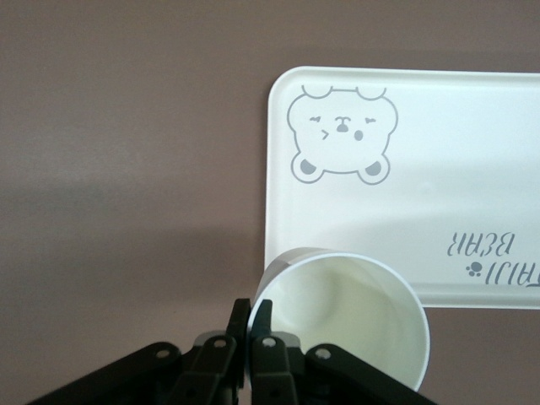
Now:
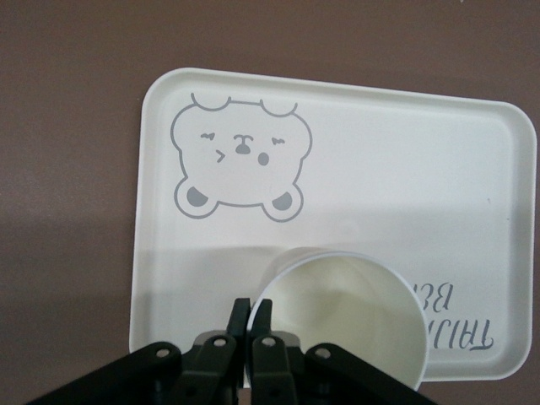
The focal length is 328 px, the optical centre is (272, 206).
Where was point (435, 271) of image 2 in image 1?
[500, 223]
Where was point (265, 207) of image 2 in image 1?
[360, 173]
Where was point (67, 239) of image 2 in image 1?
[215, 201]
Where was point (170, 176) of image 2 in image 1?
[287, 152]
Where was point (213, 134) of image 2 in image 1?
[319, 117]
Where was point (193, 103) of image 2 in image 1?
[303, 93]
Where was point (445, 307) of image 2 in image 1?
[506, 252]
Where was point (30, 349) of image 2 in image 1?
[197, 277]
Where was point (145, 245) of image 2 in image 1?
[271, 205]
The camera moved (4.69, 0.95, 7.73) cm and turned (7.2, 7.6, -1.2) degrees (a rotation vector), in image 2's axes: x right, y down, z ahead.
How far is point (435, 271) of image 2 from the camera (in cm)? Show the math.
In image 1: (500, 223)
Lens distortion: small
With the camera's turn undone = (500, 223) rotated by (-7.2, -7.6, 1.2) degrees = (443, 266)
Parallax in x = 443 - 435 = 8 px, too small to triangulate
Depth by eye: about 26.3 cm
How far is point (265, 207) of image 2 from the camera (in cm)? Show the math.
In image 1: (360, 173)
Lens distortion: small
With the camera's turn undone = (360, 173) rotated by (-7.2, -7.6, 1.2) degrees = (315, 216)
Parallax in x = 315 - 265 = 50 px
Pixels from centre = 315 - 272 = 43 px
Depth = (focal length * move right - pixels from centre * move ahead) / parallax = (328 * 4.69 - 43 * 7.73) / 50 = (1538.32 - 332.39) / 50 = 1205.93 / 50 = 24.1 cm
